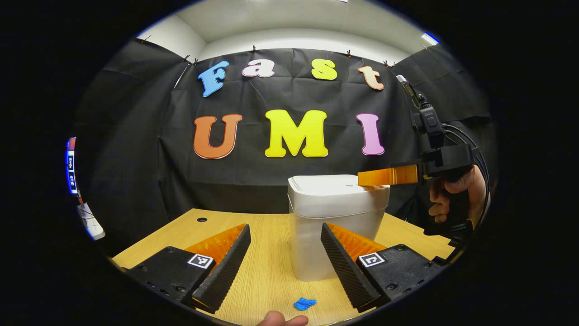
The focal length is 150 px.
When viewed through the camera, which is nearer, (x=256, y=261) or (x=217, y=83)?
(x=256, y=261)

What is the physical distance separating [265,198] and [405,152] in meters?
0.894

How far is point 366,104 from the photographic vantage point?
777 millimetres

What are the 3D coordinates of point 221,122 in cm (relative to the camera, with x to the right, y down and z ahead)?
(-37.5, -28.5, 73.2)

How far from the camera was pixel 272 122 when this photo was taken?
2.437ft

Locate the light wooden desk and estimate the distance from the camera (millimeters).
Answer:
(267,271), 283 millimeters

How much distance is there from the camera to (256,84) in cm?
74.3

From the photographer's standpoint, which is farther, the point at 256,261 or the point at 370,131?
the point at 370,131

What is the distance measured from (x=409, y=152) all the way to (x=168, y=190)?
59.33 inches

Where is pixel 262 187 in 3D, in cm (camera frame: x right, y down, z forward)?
(-13.1, 12.4, 72.7)

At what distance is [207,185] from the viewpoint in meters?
0.709

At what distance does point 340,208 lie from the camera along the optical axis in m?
0.200

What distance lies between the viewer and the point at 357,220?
0.671 feet

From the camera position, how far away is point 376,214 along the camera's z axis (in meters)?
0.207

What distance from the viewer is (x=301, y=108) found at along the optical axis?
2.489 feet

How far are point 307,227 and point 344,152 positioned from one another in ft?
2.107

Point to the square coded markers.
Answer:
(200,261)

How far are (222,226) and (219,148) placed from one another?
0.456m
